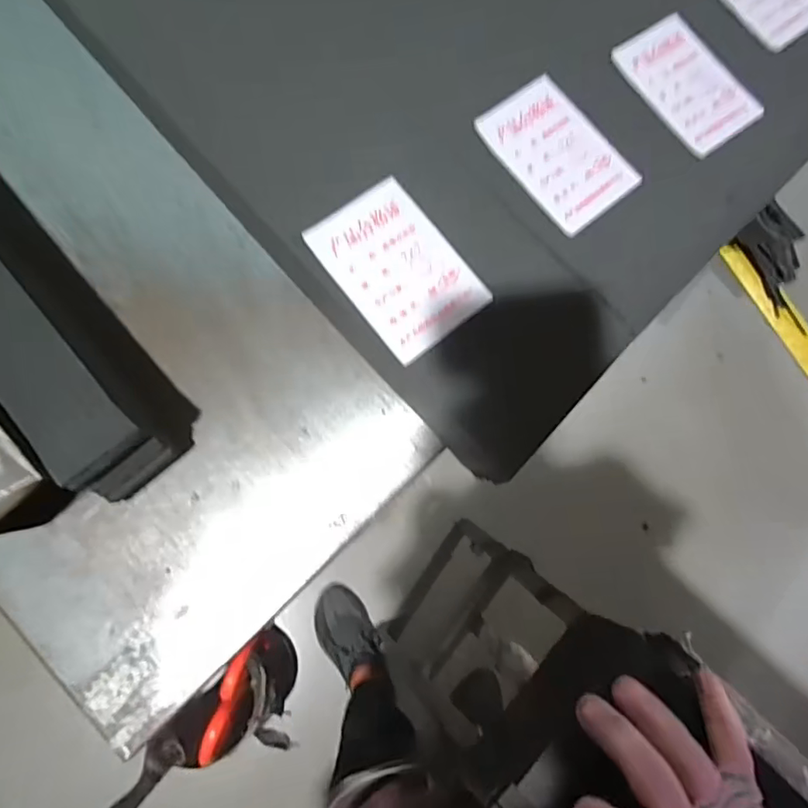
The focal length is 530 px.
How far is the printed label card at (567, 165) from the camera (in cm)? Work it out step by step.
Endpoints: (506, 99), (607, 210)
True size ≈ 10.8 cm
Size in the image = √((607 − 506)² + (210 − 99)²) = 150 px
Distance = focal length × true size ÷ size in the image = 530 × 10.8 ÷ 150 = 38.2 cm
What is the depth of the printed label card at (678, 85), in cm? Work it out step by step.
Endpoints: (640, 32), (734, 137)
True size ≈ 10.9 cm
Size in the image = √((734 − 640)² + (137 − 32)²) = 141 px
Distance = focal length × true size ÷ size in the image = 530 × 10.9 ÷ 141 = 41.0 cm
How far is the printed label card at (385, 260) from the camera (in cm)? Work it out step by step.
Endpoints: (343, 206), (446, 335)
True size ≈ 10.7 cm
Size in the image = √((446 − 343)² + (335 − 206)²) = 165 px
Distance = focal length × true size ÷ size in the image = 530 × 10.7 ÷ 165 = 34.4 cm
